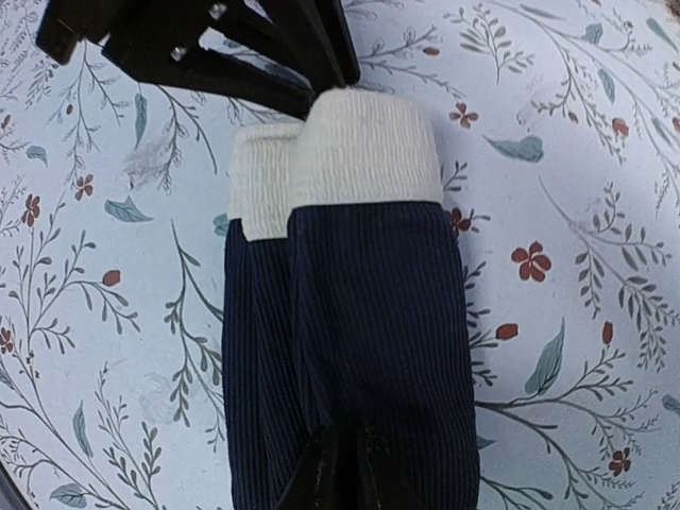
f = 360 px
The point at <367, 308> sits 4.2 inches from the camera.
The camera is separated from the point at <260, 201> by 4.7 inches.
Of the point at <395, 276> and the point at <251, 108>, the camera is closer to the point at <395, 276>.
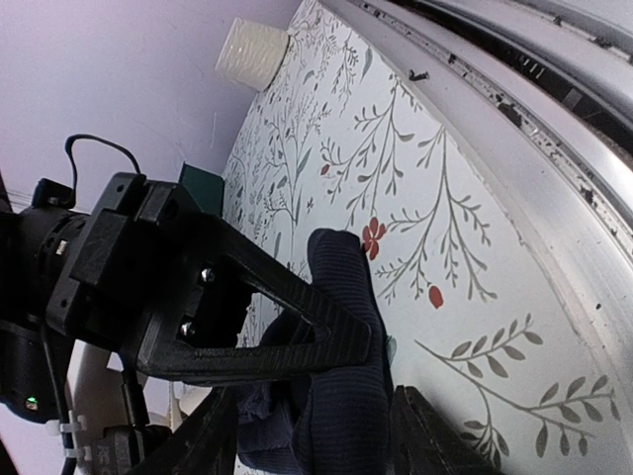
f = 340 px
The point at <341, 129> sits 8.1 inches from the camera.
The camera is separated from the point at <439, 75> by 6.2 inches.
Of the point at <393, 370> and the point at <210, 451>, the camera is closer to the point at <210, 451>.
